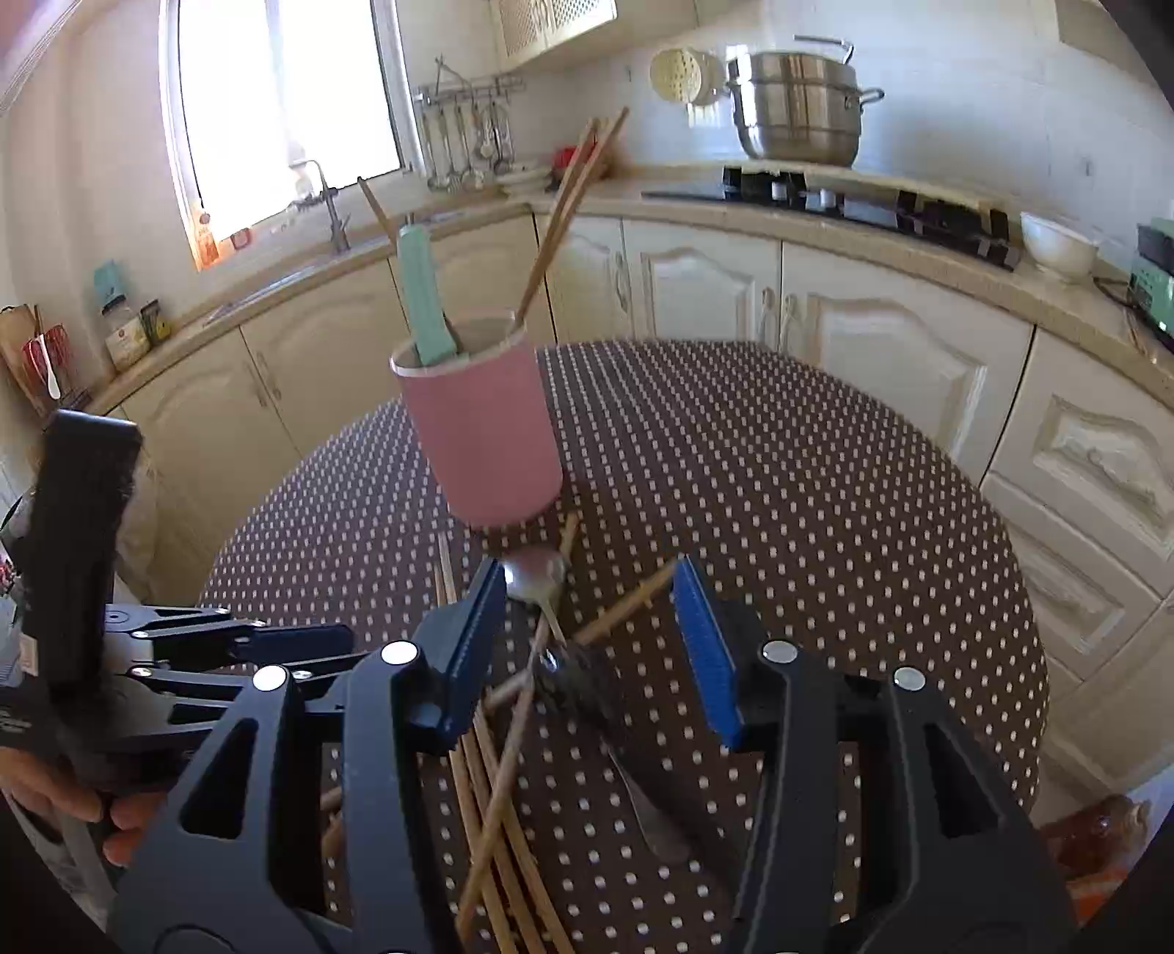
Prompt: Is the metal spoon near (572, 684) or is the pink cup the farther one from the camera?
Response: The pink cup, I'd say.

Prompt: How far is the mint-green knife handle from where the picture was taken?
Response: It's 24.7 cm away.

Prompt: Tell me if the pink cup is wider than 10 cm. Return a boolean.
Response: false

Prompt: Guess how far the wooden chopstick near (662, 577) is from the lens.
Response: Estimated at 22.4 cm.

